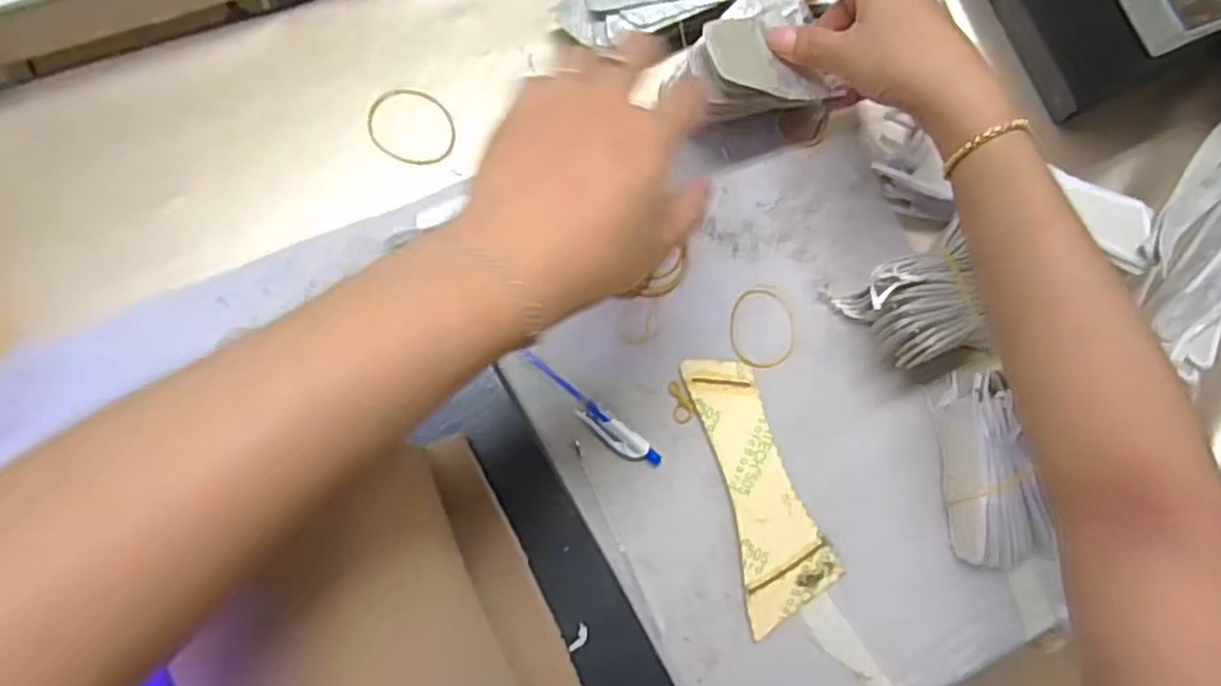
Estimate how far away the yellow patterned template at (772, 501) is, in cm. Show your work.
Opposite edges: (702, 359), (777, 629)
True size ~ 16.5 cm
Apparent size = sqrt((777 - 702)**2 + (629 - 359)**2) = 280 px
Focal length ~ 750 px
Distance = focal length * true size / apparent size = 750 * 16.5 / 280 = 44.2 cm
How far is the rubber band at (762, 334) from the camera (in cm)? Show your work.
Opposite edges: (761, 286), (761, 371)
True size ~ 5.2 cm
Apparent size = 371 - 286 = 85 px
Distance = focal length * true size / apparent size = 750 * 5.2 / 85 = 45.9 cm
